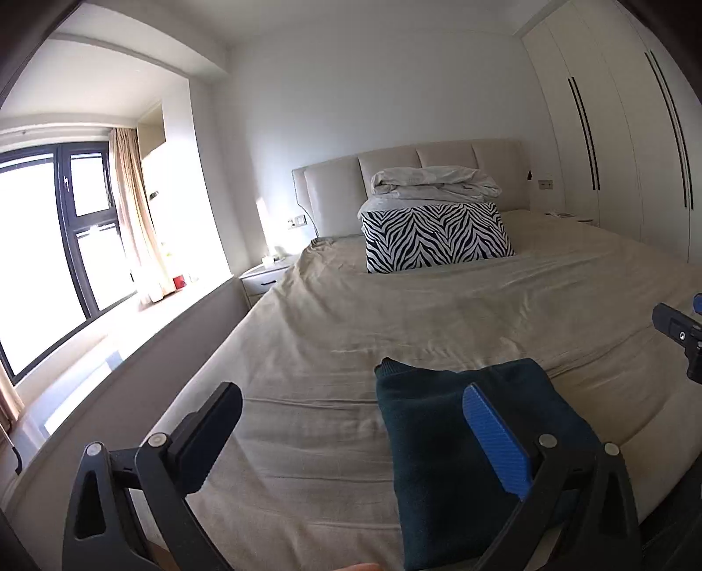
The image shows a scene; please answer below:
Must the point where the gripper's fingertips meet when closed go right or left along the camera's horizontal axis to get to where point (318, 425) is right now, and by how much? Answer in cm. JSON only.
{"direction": "left", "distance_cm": 4.5}

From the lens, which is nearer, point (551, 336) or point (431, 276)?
point (551, 336)

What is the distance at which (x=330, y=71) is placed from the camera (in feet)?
5.274

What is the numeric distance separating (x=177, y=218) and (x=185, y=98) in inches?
42.16

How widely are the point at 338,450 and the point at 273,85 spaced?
253.6 centimetres

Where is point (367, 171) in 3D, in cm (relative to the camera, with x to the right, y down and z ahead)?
(12.0, -94.9, 178.5)

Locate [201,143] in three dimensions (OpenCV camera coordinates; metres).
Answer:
(-1.198, -1.269, 1.638)

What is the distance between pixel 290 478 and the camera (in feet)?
0.883

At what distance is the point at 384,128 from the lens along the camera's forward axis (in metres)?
1.755

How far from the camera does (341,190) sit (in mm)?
1852

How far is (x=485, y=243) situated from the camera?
905 millimetres

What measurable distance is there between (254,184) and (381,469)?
2.262m

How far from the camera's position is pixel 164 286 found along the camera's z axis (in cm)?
196.3

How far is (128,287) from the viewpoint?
173.9 cm

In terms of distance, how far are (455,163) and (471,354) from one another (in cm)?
180.3

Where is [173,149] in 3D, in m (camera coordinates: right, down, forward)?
(-1.456, -1.255, 1.591)

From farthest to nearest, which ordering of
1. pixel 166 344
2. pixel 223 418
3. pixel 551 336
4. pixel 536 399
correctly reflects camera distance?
pixel 166 344 → pixel 551 336 → pixel 536 399 → pixel 223 418

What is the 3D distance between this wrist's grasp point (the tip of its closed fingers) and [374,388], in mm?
299

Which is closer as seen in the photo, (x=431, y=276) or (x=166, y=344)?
(x=431, y=276)

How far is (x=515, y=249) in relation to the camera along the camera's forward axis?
900 millimetres

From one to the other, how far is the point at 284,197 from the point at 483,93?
6.363 feet

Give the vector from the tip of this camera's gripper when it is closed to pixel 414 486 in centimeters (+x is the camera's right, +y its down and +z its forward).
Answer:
(5.4, 12.2, 5.6)

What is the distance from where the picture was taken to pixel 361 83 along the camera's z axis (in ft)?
5.344

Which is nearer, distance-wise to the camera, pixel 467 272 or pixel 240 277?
pixel 467 272

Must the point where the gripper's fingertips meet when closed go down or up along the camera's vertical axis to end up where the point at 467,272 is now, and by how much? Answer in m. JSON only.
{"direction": "up", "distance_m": 0.133}

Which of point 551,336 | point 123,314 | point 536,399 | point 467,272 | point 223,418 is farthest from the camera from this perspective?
point 123,314

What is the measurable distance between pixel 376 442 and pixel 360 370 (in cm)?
16.5
